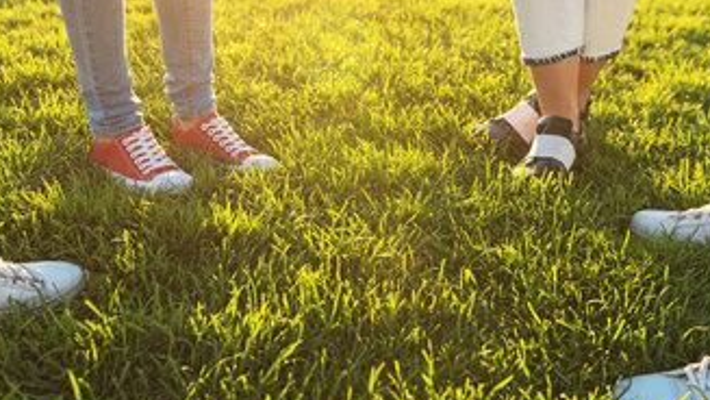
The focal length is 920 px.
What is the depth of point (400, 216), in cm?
119.3
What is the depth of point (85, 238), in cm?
112.0
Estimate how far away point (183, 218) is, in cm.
113.6
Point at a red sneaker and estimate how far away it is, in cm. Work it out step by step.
Position in the image: (224, 144)
Edge pixels: (174, 122), (272, 168)
Size in pixels = sqrt((272 - 174)**2 + (168 - 122)**2) = 108 px
Actual size ~ 16.1 cm
Depth = focal length * actual size / size in pixels = 920 * 16.1 / 108 = 137.1 cm
